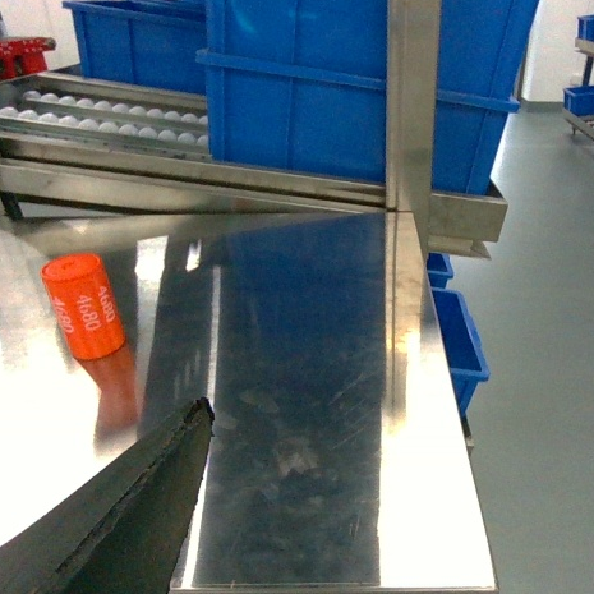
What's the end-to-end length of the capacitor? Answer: 0.094 metres
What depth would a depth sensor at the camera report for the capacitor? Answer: 0.424 metres
